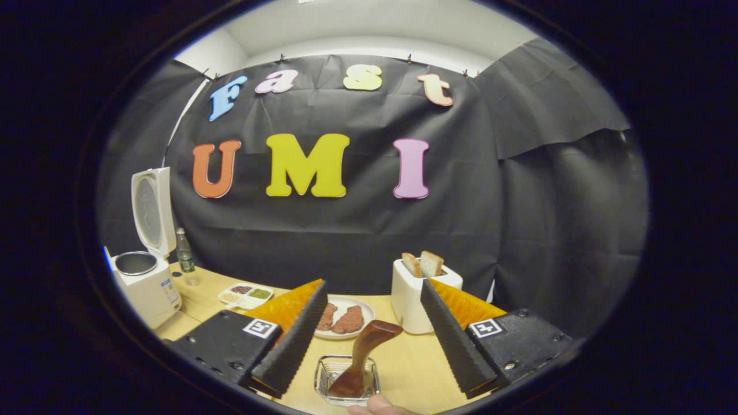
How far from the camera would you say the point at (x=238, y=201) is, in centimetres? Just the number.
68.3
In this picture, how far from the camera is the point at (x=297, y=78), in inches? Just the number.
27.0
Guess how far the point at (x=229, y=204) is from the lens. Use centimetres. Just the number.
67.0
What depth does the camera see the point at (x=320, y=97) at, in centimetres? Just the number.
72.1
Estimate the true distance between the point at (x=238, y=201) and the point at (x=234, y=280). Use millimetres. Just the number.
395
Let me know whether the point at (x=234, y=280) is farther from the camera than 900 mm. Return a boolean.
false
